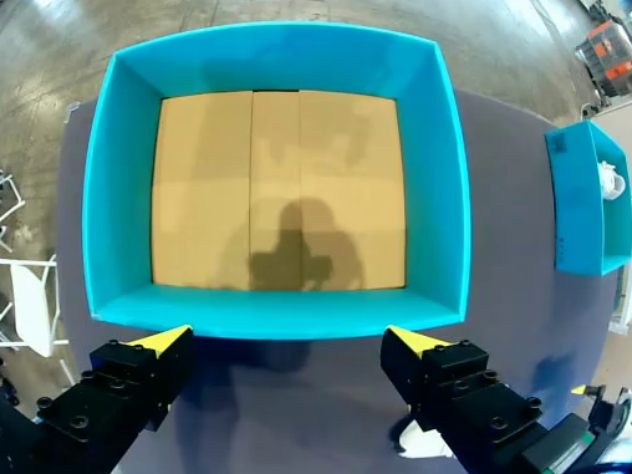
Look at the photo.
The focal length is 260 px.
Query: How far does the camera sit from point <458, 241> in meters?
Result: 0.230 m
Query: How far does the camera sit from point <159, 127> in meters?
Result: 0.312 m
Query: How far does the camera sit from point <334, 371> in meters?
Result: 0.352 m
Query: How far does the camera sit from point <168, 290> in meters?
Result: 0.294 m
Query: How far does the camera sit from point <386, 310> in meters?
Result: 0.255 m
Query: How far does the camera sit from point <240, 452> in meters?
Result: 0.340 m
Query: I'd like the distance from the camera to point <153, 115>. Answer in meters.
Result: 0.295 m
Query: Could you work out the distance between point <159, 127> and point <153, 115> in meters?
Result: 0.023 m
